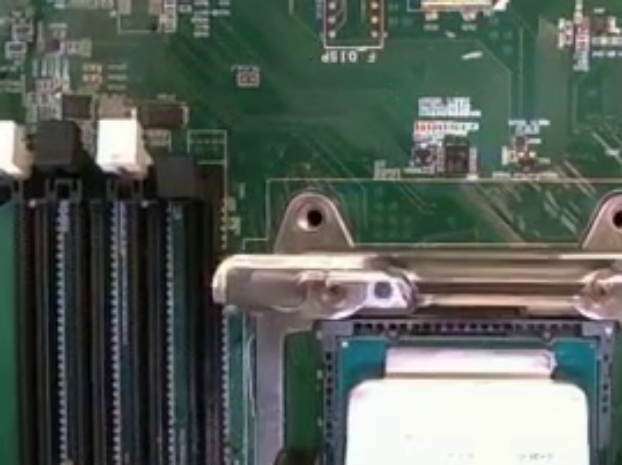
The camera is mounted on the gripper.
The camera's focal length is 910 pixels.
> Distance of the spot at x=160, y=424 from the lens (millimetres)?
170
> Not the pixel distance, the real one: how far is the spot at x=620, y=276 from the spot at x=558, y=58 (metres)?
0.040
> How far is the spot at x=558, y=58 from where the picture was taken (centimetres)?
16.0
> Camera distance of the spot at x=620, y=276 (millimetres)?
155
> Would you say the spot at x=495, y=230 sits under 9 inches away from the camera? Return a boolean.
true
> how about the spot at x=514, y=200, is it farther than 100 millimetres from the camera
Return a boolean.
true
